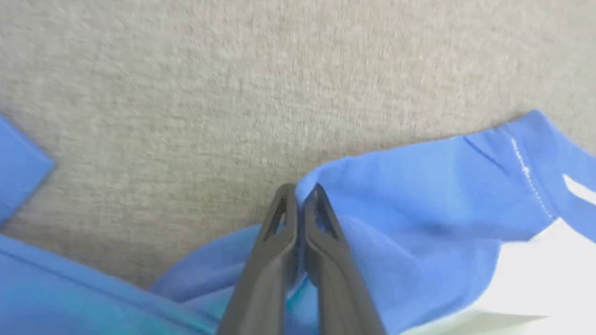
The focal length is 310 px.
Q1. What's the depth to the point at (554, 93) (centimetres)? Roughly is fine. Digits only.
A1. 16

Q2. Is the point at (477, 231) located more distant from the camera compared to the point at (21, 105)?
A2. Yes

Q3. Let me know whether the point at (194, 261) is farther from the camera than 20 cm.
A3. No

Q4. Please determine how far apart the point at (554, 93) and the point at (390, 152) are. (in centimetres) Roughly is fine. Digits only.
A4. 11

Q5. How far away does the point at (390, 152) sit from the point where this was shot (centimetres)? Roughly is fine. Digits only.
A5. 13

Q6. depth of the point at (521, 218)
(in centimetres) Roughly is fine. Digits only.
A6. 15

Q7. Please compute the straight-line distance between the point at (345, 45) and the point at (194, 261). (in centimetres) Roughly is fine. Digits only.
A7. 10

